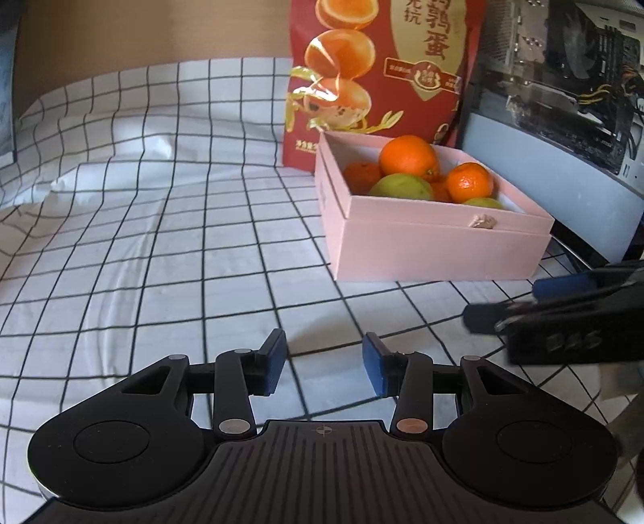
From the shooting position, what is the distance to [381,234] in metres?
0.200

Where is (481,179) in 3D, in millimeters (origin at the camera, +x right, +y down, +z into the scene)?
(155, -85, 258)

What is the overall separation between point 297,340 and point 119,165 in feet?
1.054

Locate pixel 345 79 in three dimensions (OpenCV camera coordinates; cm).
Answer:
(2.8, -23.1, 32.3)

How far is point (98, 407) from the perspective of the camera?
55 millimetres

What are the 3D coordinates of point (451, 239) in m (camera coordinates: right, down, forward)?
(0.094, -0.020, 0.208)

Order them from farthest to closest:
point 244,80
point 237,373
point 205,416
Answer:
point 244,80, point 205,416, point 237,373

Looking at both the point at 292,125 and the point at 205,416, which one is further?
the point at 292,125

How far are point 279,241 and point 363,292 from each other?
0.089 m

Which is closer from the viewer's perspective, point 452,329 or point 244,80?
point 452,329

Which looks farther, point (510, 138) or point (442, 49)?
point (510, 138)

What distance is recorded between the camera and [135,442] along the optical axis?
47mm

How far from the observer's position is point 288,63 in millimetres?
371

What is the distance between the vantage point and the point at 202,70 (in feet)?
1.117

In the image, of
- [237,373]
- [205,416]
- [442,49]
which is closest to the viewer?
[237,373]

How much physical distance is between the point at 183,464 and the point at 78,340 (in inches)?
6.67

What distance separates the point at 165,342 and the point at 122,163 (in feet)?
0.905

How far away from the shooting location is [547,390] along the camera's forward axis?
14.9cm

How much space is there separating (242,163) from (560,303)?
1.271 feet

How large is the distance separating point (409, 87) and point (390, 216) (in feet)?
0.811

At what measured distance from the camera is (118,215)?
0.914ft

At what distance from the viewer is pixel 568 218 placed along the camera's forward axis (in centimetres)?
26.4

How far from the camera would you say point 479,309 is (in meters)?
0.139
